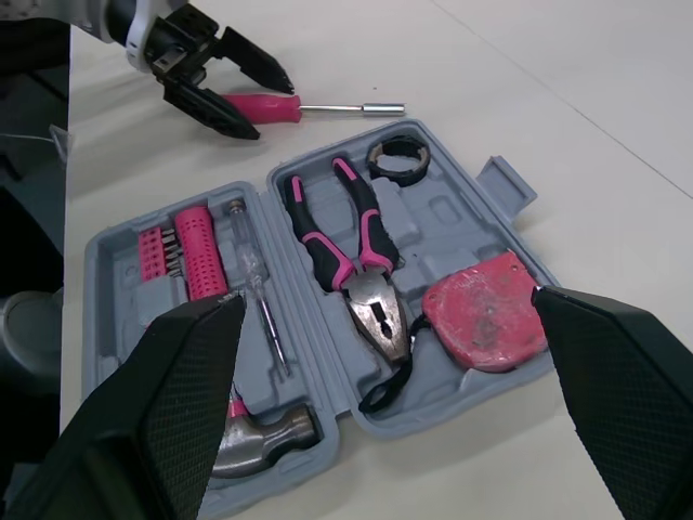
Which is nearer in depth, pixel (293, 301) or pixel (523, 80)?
Pixel (293, 301) is nearer.
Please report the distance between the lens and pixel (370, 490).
That's 189 millimeters.
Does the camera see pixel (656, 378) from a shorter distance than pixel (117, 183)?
yes
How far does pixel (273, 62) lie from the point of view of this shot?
Depth: 372 millimeters.
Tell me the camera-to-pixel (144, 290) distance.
It's about 254 millimeters away.
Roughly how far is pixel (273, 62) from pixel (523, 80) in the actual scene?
Straight line: 213 millimeters.
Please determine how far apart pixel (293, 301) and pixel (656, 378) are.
It comes to 191 millimeters.
